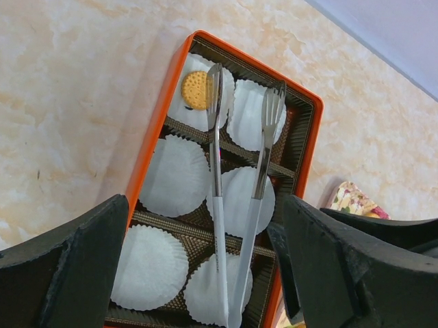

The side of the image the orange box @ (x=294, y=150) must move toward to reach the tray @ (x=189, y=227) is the left.
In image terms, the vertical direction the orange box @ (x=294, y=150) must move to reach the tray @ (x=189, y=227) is down.
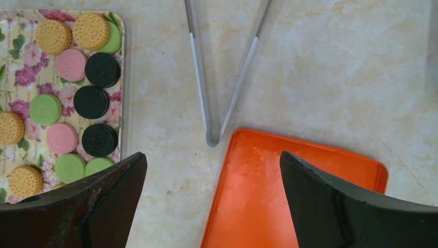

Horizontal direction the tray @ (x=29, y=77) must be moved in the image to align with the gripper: right.
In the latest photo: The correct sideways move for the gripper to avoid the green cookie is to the right.
